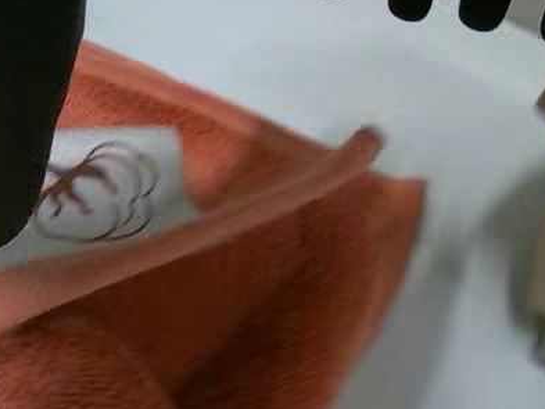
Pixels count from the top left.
Find the depth of the point at (450, 232). I'd say 10.5 inches.
What distance separates the point at (533, 35) from the camera? It's about 21.1 inches away.
Identify whichever of the point at (147, 76) and the point at (494, 359) lies farther from the camera. The point at (147, 76), I'd say.
How far is the point at (92, 89) from the point at (261, 104)? Roughly 3.5 inches in a straight line.
Let me know the depth of the point at (201, 338). I'd say 6.9 inches.
